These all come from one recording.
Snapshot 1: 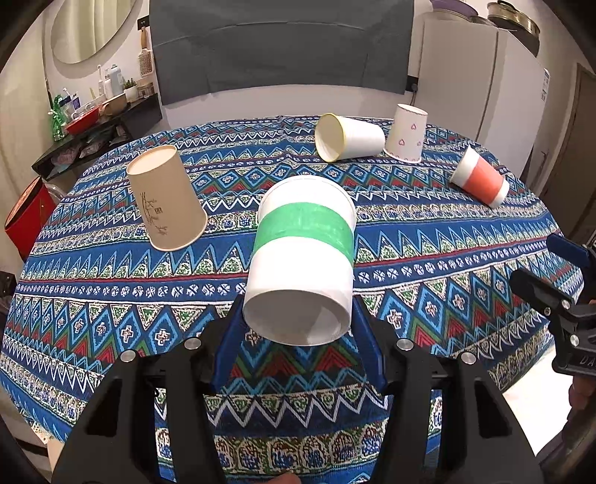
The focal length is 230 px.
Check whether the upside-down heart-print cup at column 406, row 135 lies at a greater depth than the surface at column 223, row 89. nope
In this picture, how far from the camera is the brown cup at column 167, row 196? 171 millimeters
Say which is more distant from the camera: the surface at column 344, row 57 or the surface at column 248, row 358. the surface at column 344, row 57
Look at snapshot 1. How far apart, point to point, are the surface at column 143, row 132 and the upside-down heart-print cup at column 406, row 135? 894 millimeters
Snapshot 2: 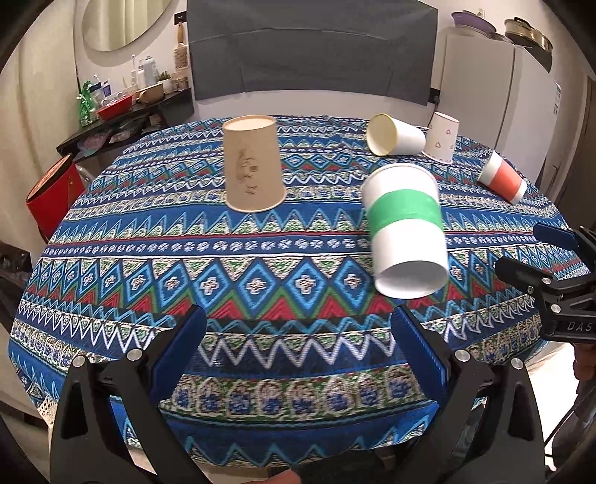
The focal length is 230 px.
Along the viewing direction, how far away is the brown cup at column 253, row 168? 202 millimeters
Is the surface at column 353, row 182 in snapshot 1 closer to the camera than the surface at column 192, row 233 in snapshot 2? nope
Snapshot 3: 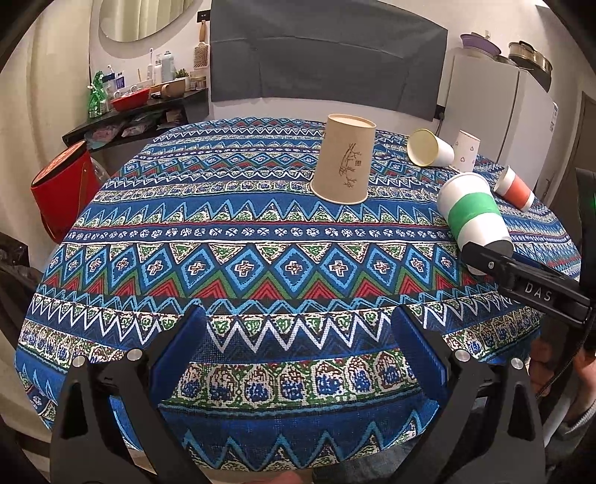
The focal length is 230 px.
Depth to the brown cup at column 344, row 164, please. 217 millimeters
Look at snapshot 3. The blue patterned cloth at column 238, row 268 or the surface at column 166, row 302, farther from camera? the blue patterned cloth at column 238, row 268
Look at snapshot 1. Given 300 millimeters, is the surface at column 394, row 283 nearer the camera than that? yep
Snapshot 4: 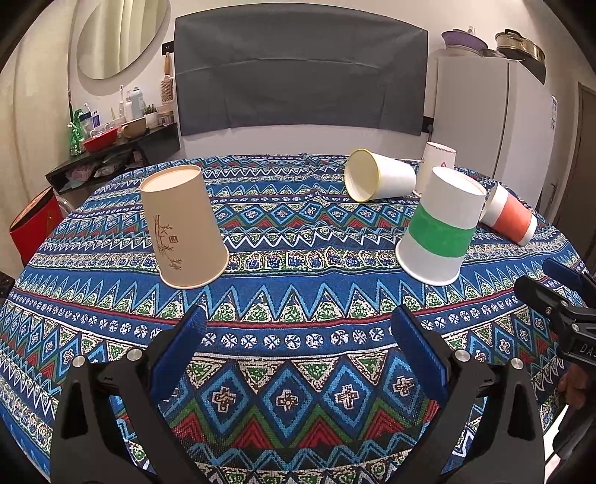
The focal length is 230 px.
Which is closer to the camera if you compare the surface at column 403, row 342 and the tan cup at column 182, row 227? the surface at column 403, row 342
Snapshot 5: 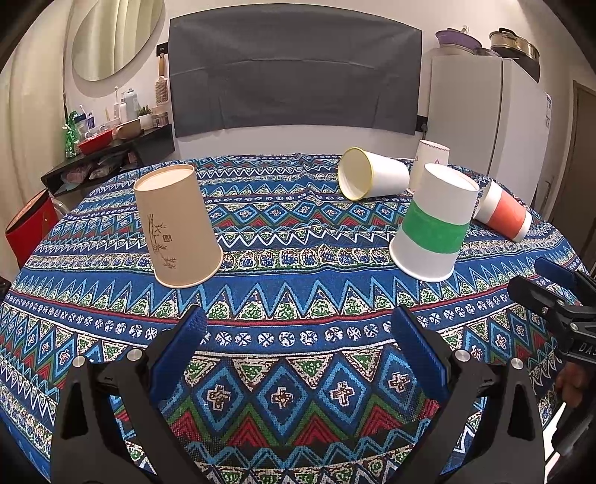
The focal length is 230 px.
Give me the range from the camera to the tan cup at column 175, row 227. 149 millimeters
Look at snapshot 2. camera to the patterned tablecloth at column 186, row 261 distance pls 185 millimeters
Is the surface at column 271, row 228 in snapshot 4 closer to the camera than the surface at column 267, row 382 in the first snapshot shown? nope
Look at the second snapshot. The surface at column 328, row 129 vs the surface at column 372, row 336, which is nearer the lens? the surface at column 372, row 336
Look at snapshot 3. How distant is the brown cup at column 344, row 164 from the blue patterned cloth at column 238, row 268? 143 millimeters
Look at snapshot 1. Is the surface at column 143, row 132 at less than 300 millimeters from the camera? nope
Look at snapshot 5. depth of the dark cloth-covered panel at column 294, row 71 762 millimeters
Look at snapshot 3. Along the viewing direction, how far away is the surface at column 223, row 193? 242 millimeters
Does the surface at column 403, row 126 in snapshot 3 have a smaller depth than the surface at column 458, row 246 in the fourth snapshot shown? nope
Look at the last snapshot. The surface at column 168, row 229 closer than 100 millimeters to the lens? nope
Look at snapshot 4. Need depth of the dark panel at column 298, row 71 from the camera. 759 millimeters
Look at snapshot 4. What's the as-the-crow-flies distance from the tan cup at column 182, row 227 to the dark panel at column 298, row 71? 935 millimeters
